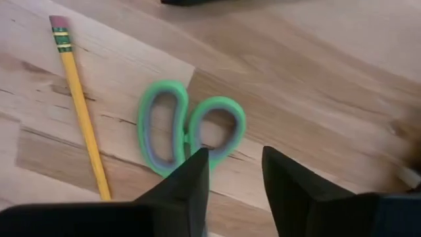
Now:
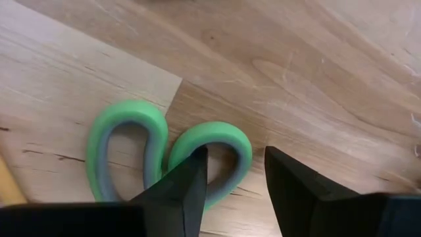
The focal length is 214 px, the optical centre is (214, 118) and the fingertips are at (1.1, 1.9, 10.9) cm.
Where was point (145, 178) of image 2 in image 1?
[172, 136]
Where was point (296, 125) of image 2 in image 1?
[277, 101]
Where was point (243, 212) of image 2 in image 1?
[242, 175]
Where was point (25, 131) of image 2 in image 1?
[102, 102]
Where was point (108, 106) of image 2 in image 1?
[151, 85]
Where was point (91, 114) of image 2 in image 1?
[140, 90]
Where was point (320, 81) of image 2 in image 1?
[291, 68]
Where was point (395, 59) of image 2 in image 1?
[352, 54]
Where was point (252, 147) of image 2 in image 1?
[246, 117]
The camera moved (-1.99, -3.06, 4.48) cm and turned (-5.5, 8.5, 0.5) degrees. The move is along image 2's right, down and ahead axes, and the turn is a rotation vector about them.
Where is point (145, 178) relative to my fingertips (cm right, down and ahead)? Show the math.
Match in image 1: (172, 136)
Lens distortion: small
Without the rotation = (172, 136) rotated by (5.5, -8.5, -0.5) degrees = (138, 116)
Shift in y = 116 − 178 = -62 px
Pixels from centre = 116 − 118 = -2 px
Depth = (focal length × move down − pixels from centre × move ahead) / shift = (214 × (-3.06) − (-2) × 4.48) / (-62) = (-654.84 − (-8.96)) / (-62) = -645.88 / (-62) = 10.4 cm
Right of the camera = (x − centre x) × depth / focal length = (145 − 214) × 10.4 / 214 = -3.4 cm
Down from the camera = (y − centre y) × depth / focal length = (178 − 118) × 10.4 / 214 = 2.9 cm
Offset = (right, down, depth) − fingertips = (-3.4, 2.9, 10.4) − (1.1, 1.9, 10.9) = (-4.5, 1.0, -0.5) cm
If I closed now, would that point be between the fingertips? maybe
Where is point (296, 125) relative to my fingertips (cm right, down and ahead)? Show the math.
Match in image 1: (277, 101)
Lens distortion: small
Without the rotation = (277, 101) rotated by (5.5, -8.5, -0.5) degrees = (244, 81)
Shift in x = 244 − 296 = -52 px
Pixels from centre = 244 − 214 = 30 px
Depth = (focal length × move right − pixels from centre × move ahead) / shift = (214 × (-1.99) − 30 × 4.48) / (-52) = (-425.86 − 134.4) / (-52) = -560.26 / (-52) = 10.8 cm
Right of the camera = (x − centre x) × depth / focal length = (296 − 214) × 10.8 / 214 = 4.1 cm
Down from the camera = (y − centre y) × depth / focal length = (125 − 118) × 10.8 / 214 = 0.4 cm
Offset = (right, down, depth) − fingertips = (4.1, 0.4, 10.8) − (1.1, 1.9, 10.9) = (3.0, -1.5, -0.1) cm
If I closed now, would that point be between the fingertips? maybe
